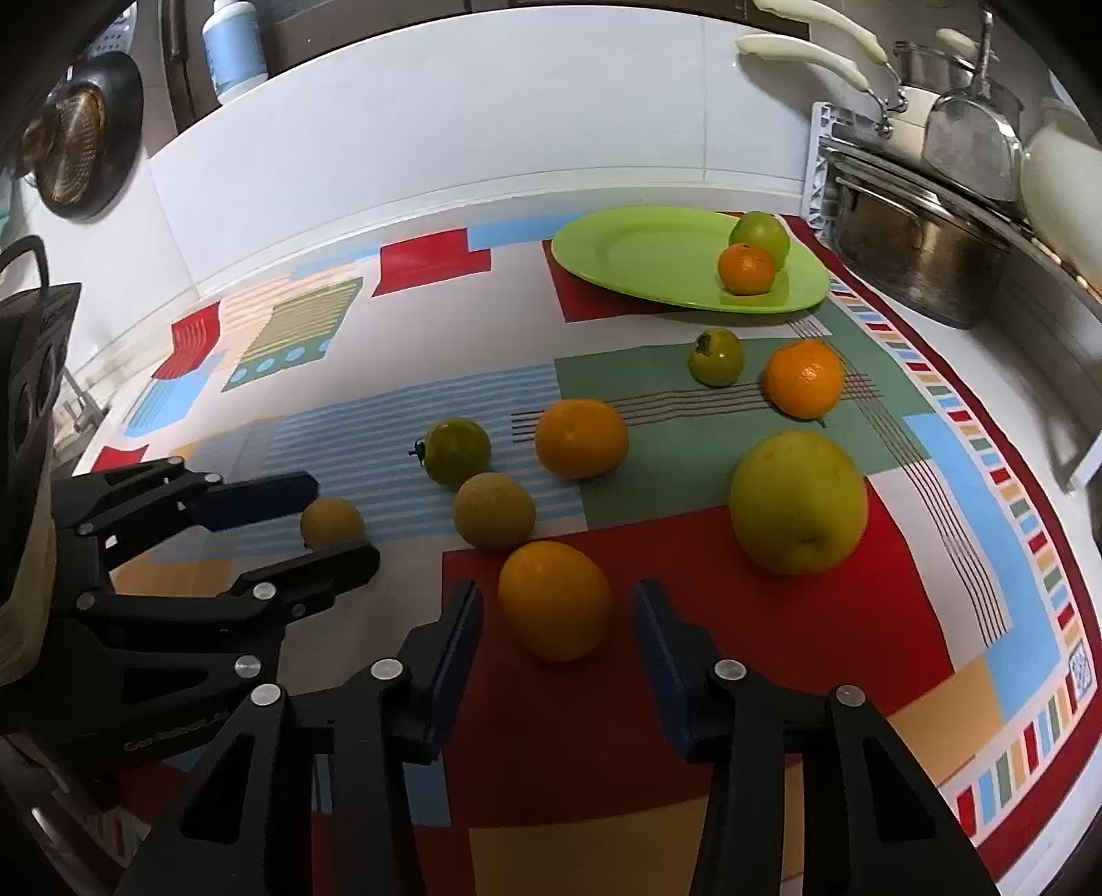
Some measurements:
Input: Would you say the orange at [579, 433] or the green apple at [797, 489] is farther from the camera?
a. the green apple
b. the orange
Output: b.
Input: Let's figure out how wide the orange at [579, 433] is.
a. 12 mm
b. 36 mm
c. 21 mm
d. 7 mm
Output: b.
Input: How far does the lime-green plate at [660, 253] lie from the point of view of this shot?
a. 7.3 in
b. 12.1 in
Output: b.
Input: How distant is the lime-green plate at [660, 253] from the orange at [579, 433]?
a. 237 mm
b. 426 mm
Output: a.
